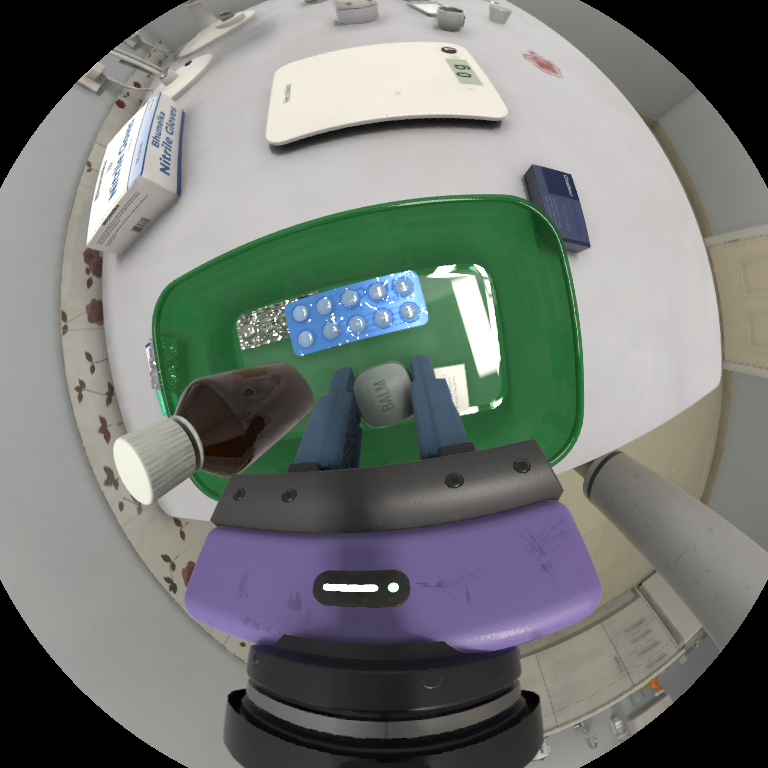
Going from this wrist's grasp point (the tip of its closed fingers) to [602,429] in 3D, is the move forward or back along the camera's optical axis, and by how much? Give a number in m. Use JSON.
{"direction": "forward", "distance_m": 0.024}

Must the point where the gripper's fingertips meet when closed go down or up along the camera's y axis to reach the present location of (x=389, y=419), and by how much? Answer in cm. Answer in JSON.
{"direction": "down", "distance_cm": 2.1}

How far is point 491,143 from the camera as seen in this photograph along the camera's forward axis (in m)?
0.143

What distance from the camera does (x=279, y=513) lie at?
57mm

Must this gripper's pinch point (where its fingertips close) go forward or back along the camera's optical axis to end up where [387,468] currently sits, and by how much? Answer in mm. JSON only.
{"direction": "back", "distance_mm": 88}

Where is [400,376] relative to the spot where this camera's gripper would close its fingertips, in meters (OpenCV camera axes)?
(0.008, -0.003, -0.014)

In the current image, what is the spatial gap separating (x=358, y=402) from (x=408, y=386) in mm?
29

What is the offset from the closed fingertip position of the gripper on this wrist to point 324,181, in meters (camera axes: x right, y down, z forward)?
(-0.048, -0.162, 0.007)

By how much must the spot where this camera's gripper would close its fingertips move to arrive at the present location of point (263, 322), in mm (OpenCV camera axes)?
(-90, -45, 22)

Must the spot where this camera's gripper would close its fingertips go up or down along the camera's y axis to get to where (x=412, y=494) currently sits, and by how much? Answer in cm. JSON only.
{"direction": "down", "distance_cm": 2.7}

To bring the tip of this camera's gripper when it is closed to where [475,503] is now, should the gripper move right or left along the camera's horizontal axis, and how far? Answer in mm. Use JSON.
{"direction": "right", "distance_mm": 20}

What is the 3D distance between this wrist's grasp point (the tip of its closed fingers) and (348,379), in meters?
0.026

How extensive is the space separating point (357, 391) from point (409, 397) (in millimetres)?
29

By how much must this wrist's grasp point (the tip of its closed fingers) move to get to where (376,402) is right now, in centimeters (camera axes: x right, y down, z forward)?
(-0.5, 1.1, -1.2)

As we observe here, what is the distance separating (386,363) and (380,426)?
0.035 m

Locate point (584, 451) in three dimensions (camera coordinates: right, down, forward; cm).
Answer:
(18.3, 6.2, 18.2)

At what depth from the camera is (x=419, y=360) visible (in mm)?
137

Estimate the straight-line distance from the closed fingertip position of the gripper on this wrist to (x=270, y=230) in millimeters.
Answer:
154

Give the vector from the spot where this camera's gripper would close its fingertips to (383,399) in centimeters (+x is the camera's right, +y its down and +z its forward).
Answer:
(-0.1, 1.0, -1.3)

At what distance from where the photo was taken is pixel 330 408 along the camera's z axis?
11.2 cm
